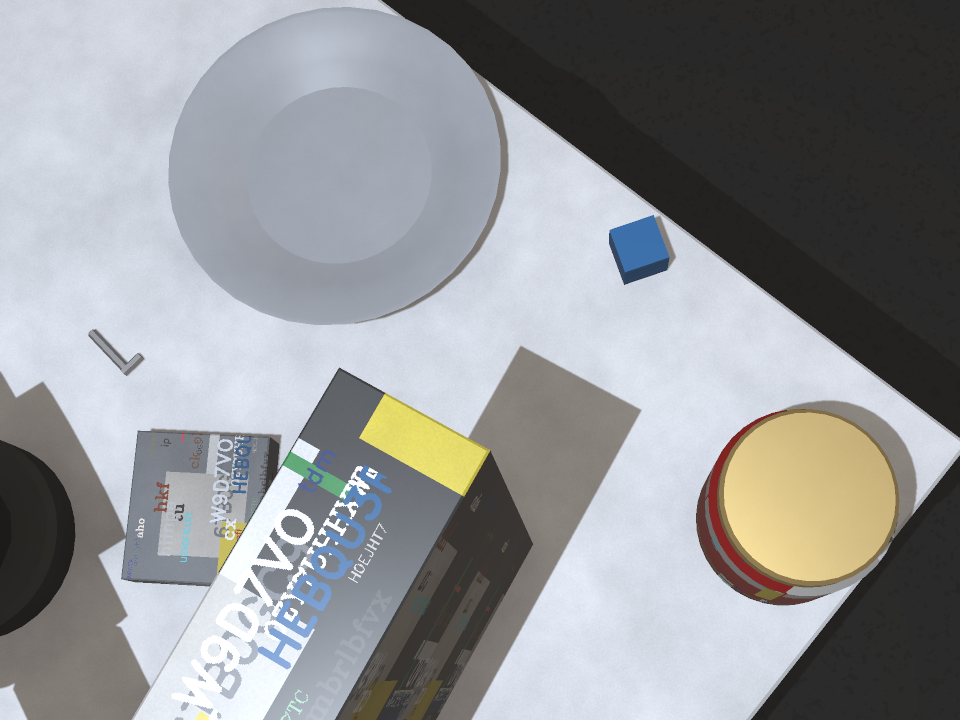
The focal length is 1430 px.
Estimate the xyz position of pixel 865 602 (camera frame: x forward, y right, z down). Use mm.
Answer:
(1552, 418, 263)

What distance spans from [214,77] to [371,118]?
0.091m

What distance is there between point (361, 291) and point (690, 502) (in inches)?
8.29

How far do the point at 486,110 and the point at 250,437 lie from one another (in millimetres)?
221

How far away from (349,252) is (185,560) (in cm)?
19.1

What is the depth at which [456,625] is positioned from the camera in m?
0.610

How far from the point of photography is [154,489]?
0.756 metres

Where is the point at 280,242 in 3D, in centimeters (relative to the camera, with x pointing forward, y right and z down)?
(80.3, -11.2, -6.6)

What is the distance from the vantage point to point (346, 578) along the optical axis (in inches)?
17.45

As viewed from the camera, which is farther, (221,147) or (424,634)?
(221,147)

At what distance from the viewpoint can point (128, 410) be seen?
0.793m

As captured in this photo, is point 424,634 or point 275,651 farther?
point 424,634

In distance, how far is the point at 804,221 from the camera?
1.650 meters

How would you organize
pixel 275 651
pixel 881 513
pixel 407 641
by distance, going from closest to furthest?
pixel 275 651 < pixel 407 641 < pixel 881 513

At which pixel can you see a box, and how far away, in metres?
(192, 503), 0.753 metres

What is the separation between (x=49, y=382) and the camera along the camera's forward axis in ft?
2.626

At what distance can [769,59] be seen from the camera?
169.7 centimetres

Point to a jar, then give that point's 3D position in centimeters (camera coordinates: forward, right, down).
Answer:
(797, 507), at (64.4, 14.3, 6.6)

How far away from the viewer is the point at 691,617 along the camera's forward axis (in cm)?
74.5
